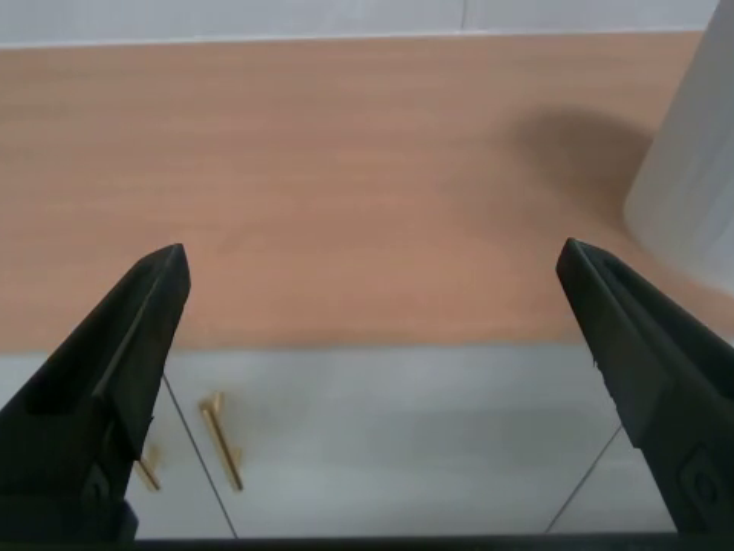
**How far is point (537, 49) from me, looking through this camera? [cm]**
It's about 75.8 centimetres away.

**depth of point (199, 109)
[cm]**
It's 57.3 centimetres away.

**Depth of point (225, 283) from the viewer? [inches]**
The depth is 13.9 inches.

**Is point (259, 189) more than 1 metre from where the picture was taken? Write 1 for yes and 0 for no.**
0

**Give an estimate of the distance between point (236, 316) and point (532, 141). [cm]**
Best guess: 37.5 centimetres.

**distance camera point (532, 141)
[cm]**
That's 53.6 centimetres.

